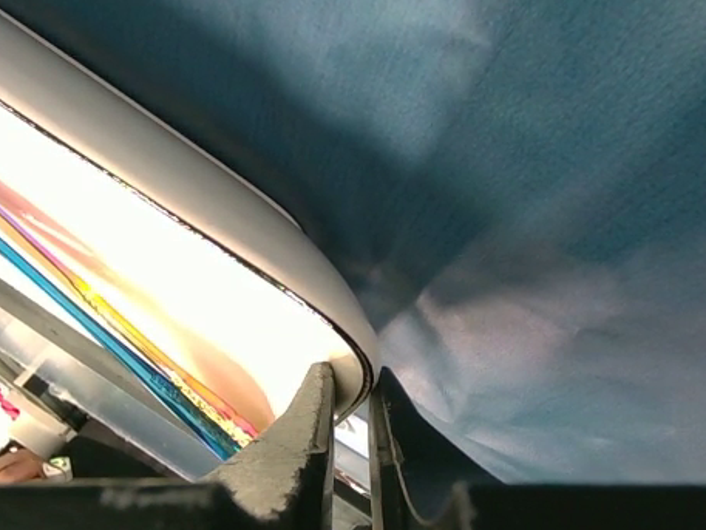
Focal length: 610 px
Question: Looking at this photo, what's the depth of the cutlery seen at (14, 252)? Tell me briefly.
Answer: 21.7 cm from the camera.

Question: depth check: pixel (343, 204) vs pixel (292, 64), which is farther
Answer in a sentence.
Answer: The farther one is pixel (343, 204).

Question: Can you estimate how far the cutlery seen at (14, 252) is from pixel (292, 64)? Answer in a sentence.
Answer: That's roughly 15.6 cm.

Question: closer one? pixel (343, 218) / pixel (0, 95)
Answer in a sentence.
Answer: The nearer one is pixel (0, 95).

Question: How far is pixel (343, 204) from pixel (600, 315)? Tell me briefly.
Answer: Close to 5.9 cm.

Question: Could you estimate how far pixel (110, 10) is from the camera? Tell me briefly.
Answer: Somewhere near 12.9 cm.

